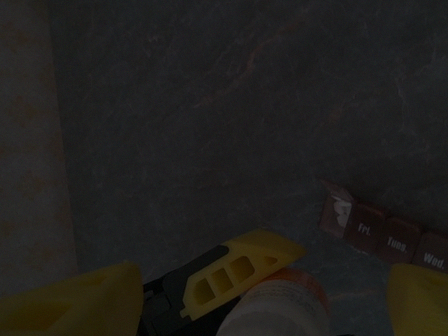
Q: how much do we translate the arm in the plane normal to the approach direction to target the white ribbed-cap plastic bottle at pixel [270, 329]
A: Right: 0.1 in, then down: 1.0 in
